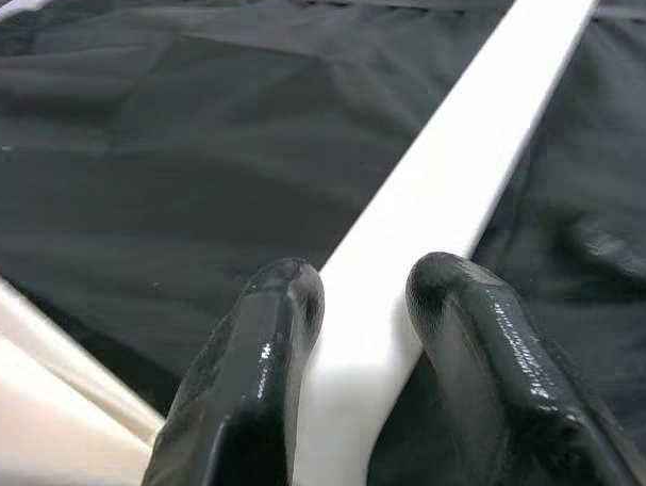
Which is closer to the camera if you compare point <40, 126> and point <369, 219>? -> point <369, 219>
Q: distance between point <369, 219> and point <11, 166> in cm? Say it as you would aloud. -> twenty centimetres
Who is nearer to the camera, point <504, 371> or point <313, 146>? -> point <504, 371>
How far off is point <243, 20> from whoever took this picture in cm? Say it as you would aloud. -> thirty centimetres
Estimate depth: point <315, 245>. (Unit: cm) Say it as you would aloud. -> fourteen centimetres
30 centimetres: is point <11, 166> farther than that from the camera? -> no
